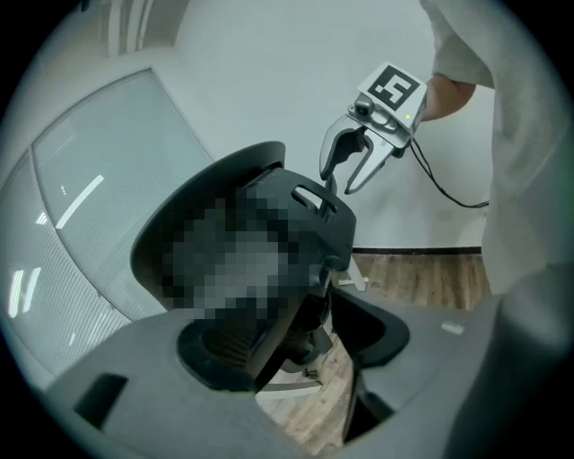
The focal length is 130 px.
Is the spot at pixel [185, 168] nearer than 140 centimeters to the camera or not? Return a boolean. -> True
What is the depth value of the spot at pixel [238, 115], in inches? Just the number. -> 25.4
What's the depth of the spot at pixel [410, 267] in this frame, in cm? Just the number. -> 85.7
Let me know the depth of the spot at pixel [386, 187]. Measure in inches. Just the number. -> 26.5
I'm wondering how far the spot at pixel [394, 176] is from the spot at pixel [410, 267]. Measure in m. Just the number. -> 0.769
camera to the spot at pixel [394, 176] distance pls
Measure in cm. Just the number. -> 60.8
